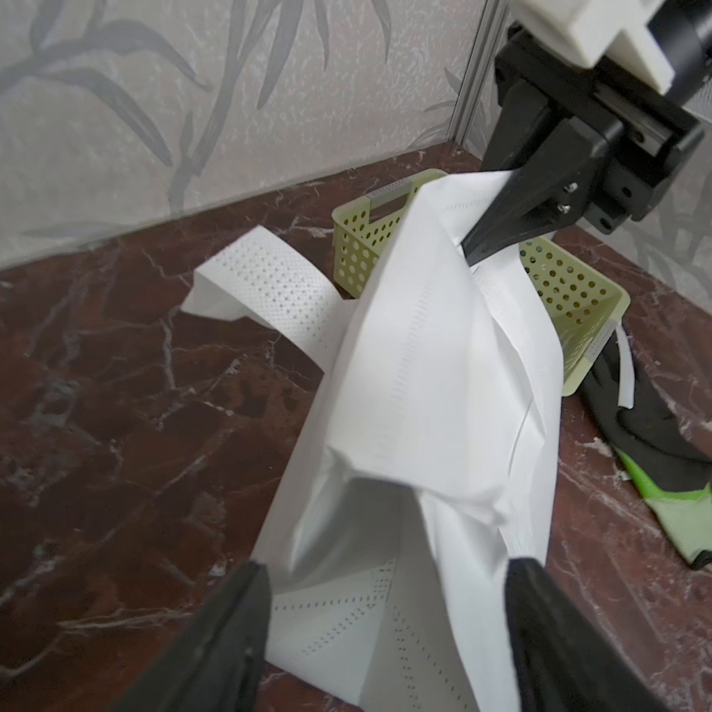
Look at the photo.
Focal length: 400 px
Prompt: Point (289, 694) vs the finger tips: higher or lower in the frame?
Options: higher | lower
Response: lower

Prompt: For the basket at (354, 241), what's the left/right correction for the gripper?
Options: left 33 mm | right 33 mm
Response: left 33 mm

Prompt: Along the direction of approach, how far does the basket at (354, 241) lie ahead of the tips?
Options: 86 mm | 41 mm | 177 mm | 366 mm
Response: 366 mm

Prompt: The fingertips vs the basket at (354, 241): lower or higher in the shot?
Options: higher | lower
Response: lower

